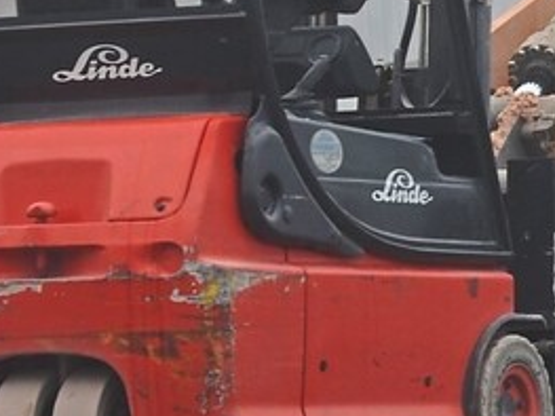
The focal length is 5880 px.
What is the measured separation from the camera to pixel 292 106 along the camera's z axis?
13476 mm

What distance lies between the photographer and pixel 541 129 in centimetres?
1486

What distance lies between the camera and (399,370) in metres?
13.3

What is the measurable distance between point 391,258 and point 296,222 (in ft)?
1.97

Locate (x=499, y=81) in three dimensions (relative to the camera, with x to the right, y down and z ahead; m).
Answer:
(0.64, -0.36, 16.83)

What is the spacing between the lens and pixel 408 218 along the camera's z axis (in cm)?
1374

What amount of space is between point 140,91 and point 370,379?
0.85 m

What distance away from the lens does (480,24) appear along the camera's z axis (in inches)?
565

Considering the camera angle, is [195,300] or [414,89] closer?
[195,300]

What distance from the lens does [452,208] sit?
14066mm

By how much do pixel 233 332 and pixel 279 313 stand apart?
0.28 m

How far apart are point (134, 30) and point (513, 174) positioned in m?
1.56

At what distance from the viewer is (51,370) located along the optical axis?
13.0 metres

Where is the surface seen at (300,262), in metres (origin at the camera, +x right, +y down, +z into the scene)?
(0.05, 0.12, 12.93)

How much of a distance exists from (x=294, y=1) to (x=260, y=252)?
1.23 meters

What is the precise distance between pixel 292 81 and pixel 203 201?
1245mm

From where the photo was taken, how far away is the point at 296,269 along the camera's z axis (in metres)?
12.8

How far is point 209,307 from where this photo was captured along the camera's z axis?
12422 mm

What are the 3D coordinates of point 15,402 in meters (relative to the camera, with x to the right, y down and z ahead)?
(-0.57, 0.42, 12.85)
